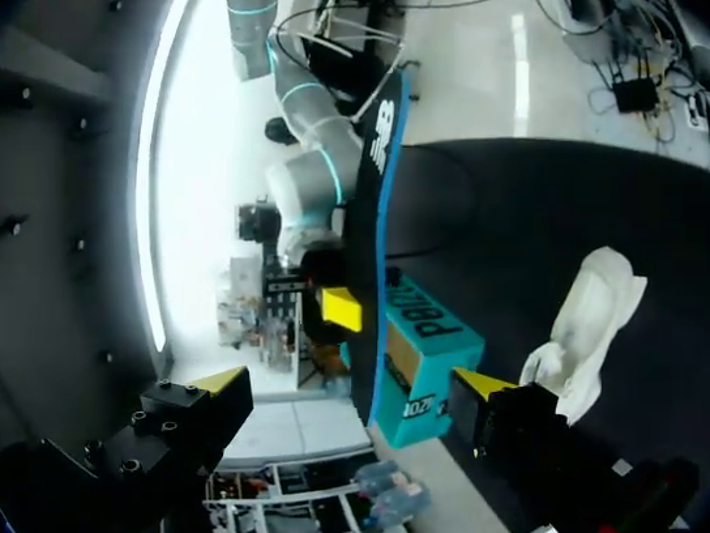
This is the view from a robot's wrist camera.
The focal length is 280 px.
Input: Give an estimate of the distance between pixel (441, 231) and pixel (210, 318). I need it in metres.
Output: 3.39 m
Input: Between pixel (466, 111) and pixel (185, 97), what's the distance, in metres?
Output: 2.85 m
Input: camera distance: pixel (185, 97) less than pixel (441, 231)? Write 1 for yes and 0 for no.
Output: 0
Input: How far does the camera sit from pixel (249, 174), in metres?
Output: 2.78 m
